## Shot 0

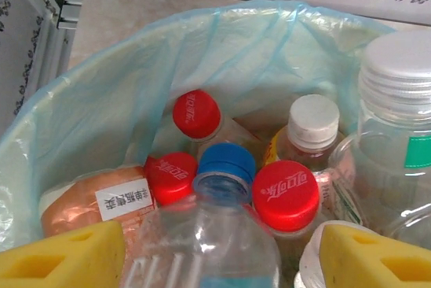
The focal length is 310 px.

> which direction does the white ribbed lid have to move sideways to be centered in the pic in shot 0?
left
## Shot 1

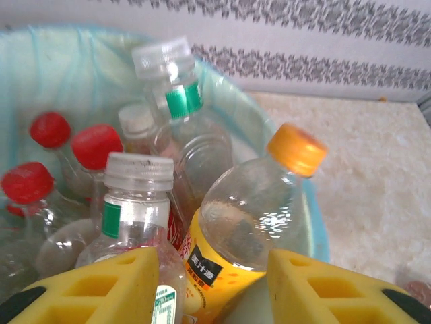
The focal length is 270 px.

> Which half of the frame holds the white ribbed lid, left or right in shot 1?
left
